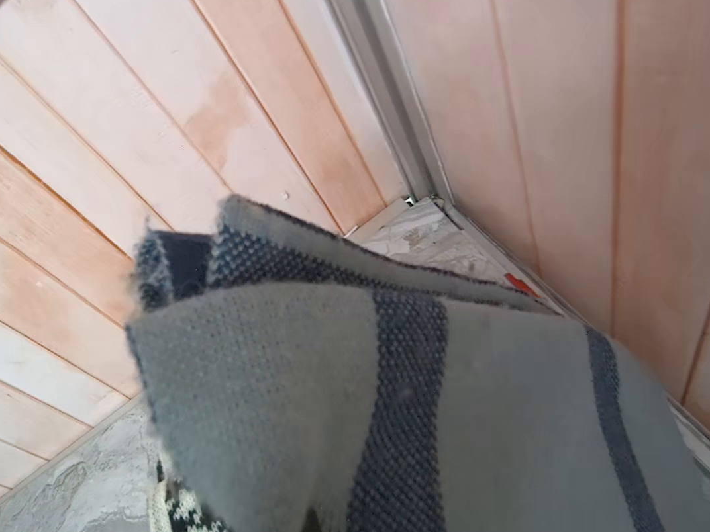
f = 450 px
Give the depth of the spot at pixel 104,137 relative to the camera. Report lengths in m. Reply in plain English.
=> I'd estimate 0.330 meters.
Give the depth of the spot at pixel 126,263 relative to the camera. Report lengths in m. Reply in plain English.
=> I'd estimate 0.400 meters.
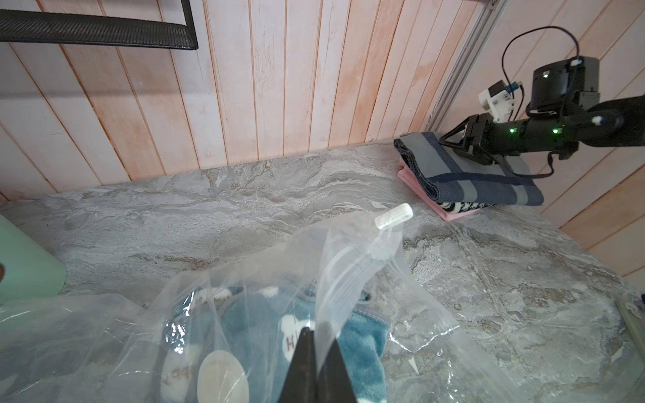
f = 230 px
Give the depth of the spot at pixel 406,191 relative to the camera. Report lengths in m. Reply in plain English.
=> I'd estimate 0.549 meters.
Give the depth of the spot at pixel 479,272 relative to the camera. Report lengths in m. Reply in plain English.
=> I'd estimate 0.426 meters.
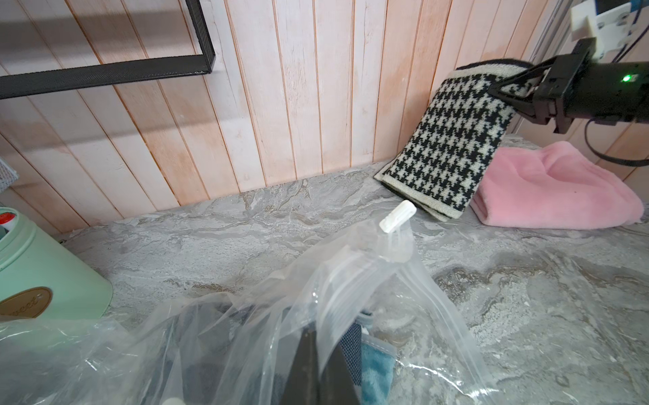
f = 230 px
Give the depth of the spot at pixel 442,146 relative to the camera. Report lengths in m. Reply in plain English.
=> I'd estimate 0.409 meters.
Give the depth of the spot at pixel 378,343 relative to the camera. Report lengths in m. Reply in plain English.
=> I'd estimate 0.251 meters.
